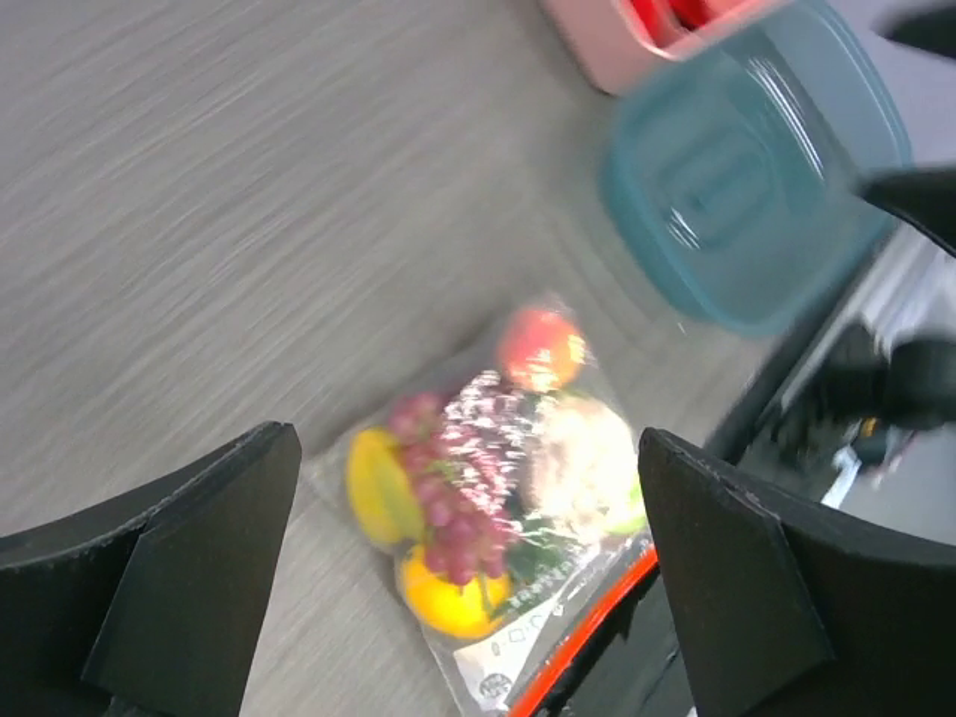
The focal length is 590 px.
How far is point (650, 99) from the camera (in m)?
0.592
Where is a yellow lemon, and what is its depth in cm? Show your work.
Pixel: (456, 611)
Endpoints: (400, 578), (493, 610)
Size in the image = sqrt((493 - 400)**2 + (610 - 578)**2) = 98 px
Actual size ~ 6.6 cm
Distance = focal length * actual size / size in the image = 590 * 6.6 / 98 = 39.7 cm
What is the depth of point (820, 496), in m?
0.610
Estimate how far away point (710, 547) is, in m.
0.104
